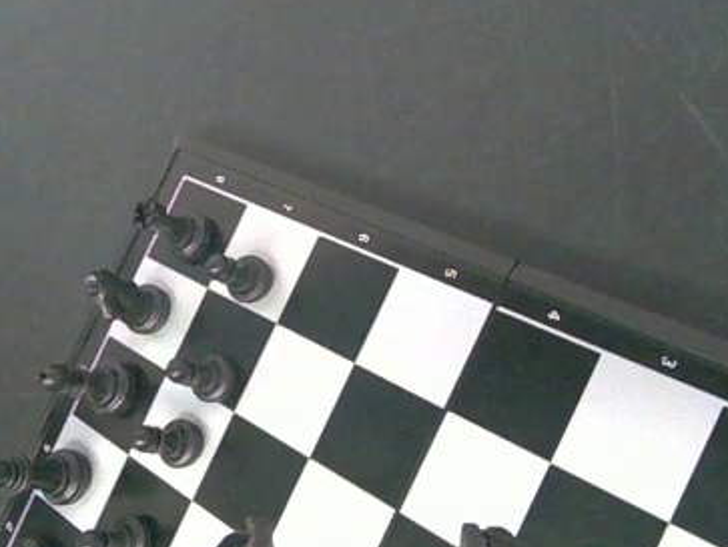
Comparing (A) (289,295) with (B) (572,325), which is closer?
(B) (572,325)

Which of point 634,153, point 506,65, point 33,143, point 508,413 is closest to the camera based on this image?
point 508,413

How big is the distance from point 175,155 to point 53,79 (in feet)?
0.354

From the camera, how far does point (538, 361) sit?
21.3 cm

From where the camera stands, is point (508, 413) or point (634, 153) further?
point (634, 153)

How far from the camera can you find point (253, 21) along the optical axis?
311 millimetres

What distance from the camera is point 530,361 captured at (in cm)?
21.4

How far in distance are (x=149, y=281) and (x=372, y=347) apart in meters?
0.092

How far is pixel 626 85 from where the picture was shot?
239 mm

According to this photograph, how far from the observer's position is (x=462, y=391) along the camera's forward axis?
0.720 feet

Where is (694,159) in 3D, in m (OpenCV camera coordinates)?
(0.093, -0.032, 0.225)

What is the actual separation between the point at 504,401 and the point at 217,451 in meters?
0.094

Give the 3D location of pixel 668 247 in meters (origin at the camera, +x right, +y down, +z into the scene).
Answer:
(0.085, -0.007, 0.221)

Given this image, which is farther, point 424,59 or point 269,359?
point 424,59

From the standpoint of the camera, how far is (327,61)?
0.950ft

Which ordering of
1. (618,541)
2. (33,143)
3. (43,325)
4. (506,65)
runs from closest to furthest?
1. (618,541)
2. (506,65)
3. (43,325)
4. (33,143)

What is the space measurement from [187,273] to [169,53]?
10.8cm

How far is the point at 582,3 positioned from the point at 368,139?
0.266 feet

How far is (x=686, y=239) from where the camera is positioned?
220 mm

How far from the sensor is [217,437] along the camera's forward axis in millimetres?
249

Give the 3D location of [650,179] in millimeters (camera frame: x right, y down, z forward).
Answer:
(82, -27, 228)

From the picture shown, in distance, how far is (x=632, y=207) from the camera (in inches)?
9.00

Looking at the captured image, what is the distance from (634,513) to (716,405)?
3.3cm
